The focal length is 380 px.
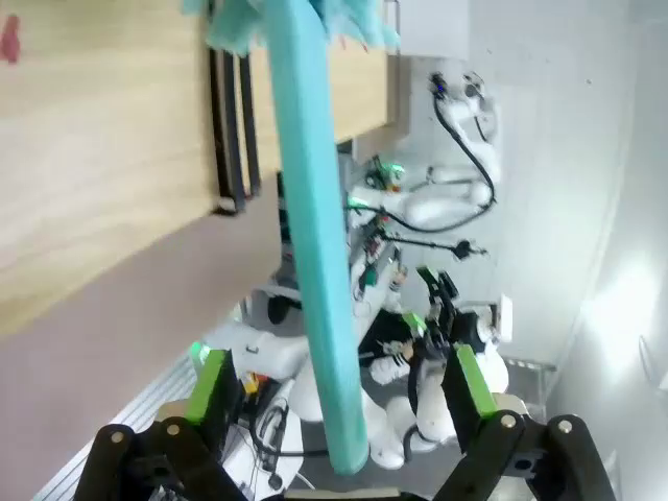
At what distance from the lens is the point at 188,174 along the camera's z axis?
0.212m

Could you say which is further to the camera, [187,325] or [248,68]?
[187,325]

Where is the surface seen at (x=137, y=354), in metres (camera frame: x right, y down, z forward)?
(-0.352, 0.175, 0.598)

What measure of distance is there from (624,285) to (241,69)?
3121mm

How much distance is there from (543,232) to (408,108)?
5.621ft

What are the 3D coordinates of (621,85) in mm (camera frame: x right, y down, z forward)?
(2293, -1369, 2177)

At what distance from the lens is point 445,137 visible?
10.028ft

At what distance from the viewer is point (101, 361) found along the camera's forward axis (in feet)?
1.714

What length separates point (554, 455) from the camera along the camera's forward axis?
8.1 cm

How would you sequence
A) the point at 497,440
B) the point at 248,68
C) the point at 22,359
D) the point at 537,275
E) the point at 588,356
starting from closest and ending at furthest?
the point at 497,440 → the point at 248,68 → the point at 22,359 → the point at 588,356 → the point at 537,275

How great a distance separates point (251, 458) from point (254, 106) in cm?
119.4

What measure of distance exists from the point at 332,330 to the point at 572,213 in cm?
351.5

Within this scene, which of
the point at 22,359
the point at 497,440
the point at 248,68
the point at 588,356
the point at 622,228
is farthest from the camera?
the point at 588,356

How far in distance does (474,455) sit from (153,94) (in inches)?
8.25

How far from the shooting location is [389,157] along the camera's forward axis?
8.150 feet

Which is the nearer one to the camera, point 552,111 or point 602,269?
point 552,111

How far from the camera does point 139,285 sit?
587mm

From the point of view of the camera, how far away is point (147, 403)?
0.805m

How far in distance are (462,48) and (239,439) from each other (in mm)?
2097

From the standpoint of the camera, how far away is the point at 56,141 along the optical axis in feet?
0.418

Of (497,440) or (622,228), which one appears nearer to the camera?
(497,440)

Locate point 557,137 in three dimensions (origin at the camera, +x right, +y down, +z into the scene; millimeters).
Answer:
(1856, -990, 2667)

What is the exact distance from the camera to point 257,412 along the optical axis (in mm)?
1161
